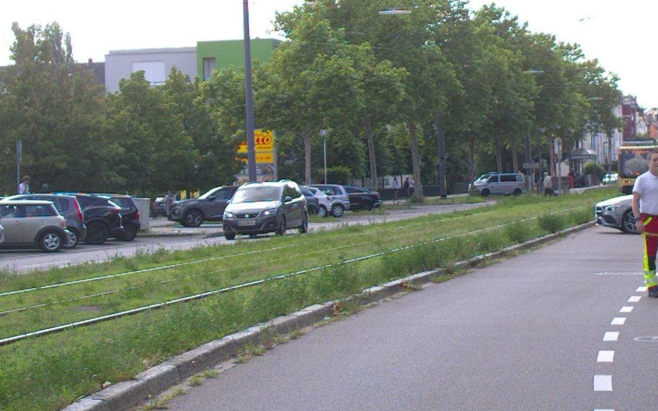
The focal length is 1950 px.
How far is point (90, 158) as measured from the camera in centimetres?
7578

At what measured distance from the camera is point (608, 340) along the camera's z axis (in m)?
17.3

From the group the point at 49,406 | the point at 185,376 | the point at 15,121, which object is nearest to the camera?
the point at 49,406

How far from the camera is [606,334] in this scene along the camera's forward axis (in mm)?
17950

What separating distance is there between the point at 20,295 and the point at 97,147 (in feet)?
164

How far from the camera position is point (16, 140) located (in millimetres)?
74334

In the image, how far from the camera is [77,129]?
255 feet

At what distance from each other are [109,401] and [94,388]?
502 millimetres

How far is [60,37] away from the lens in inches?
3135

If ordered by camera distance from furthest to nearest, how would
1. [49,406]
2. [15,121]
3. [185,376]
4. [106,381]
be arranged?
[15,121], [185,376], [106,381], [49,406]

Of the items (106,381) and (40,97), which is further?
(40,97)

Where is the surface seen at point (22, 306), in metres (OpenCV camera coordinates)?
(-3.74, 1.23, 23.92)

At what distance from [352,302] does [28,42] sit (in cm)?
6016

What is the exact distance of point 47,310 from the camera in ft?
74.7

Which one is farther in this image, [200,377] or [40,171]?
[40,171]

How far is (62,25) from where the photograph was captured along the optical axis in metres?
79.9

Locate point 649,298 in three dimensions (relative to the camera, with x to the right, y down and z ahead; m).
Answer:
(3.81, 1.11, 23.17)

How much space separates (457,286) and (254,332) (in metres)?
9.06

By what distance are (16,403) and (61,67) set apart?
67604mm

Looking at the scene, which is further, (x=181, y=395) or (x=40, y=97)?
(x=40, y=97)

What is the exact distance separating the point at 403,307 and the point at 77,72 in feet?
182

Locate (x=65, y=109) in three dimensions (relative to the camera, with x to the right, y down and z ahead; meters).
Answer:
(-10.57, -3.81, 78.50)

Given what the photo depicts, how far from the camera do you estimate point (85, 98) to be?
78.6m
